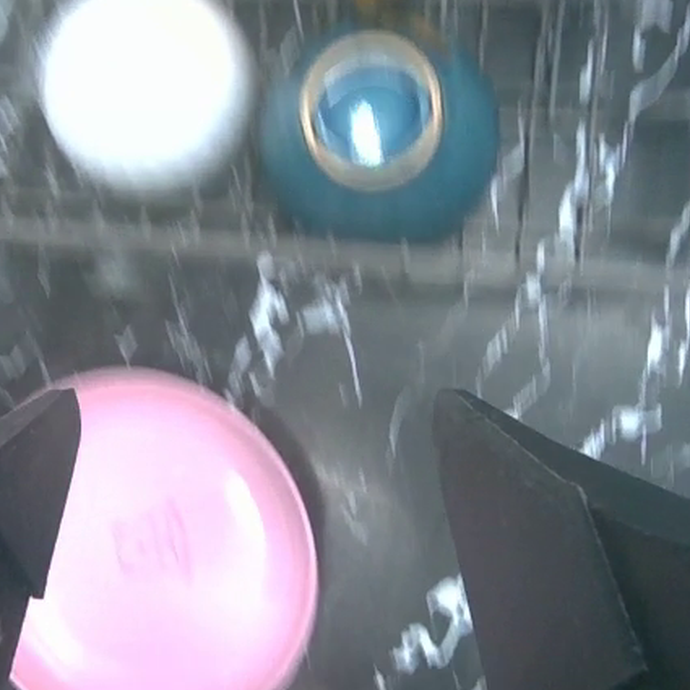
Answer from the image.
Measured along the camera's axes, the move that sends the dish rack at x=666, y=117 to where the white bowl at x=145, y=65 is comes to 25.7 centimetres to the left, 1.7 centimetres up and 2.3 centimetres back.
With the pink plate at x=174, y=612 as the reference, the dish rack at x=666, y=117 lies to the right in the picture.
Vertical direction in the photo, the pink plate at x=174, y=612 to the dish rack at x=666, y=117: up.
